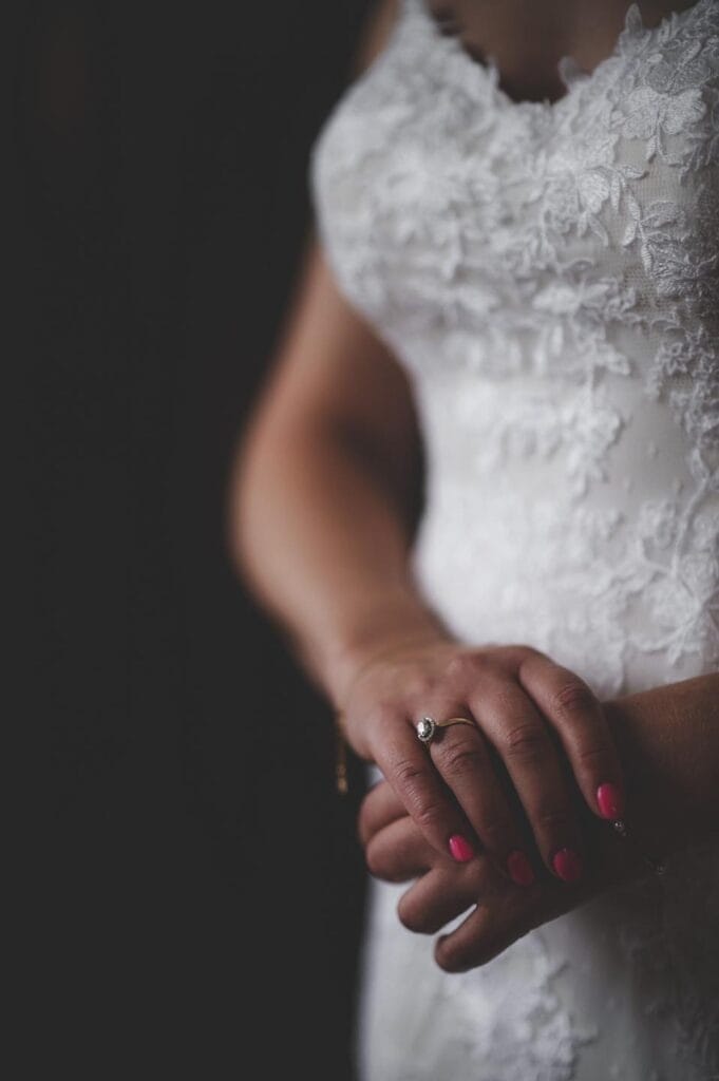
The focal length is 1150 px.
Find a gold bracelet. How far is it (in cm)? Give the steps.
Pixel: (341, 758)
Opposite edges: (338, 714), (343, 795)
Apparent size = √((343 - 338)² + (795 - 714)²) = 81 px
Actual size ≈ 3.9 cm
Depth = focal length · actual size / apparent size = 1150 · 3.9 / 81 = 55.4 cm
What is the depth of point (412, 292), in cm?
56.3
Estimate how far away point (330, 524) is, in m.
0.65
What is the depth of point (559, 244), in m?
0.48
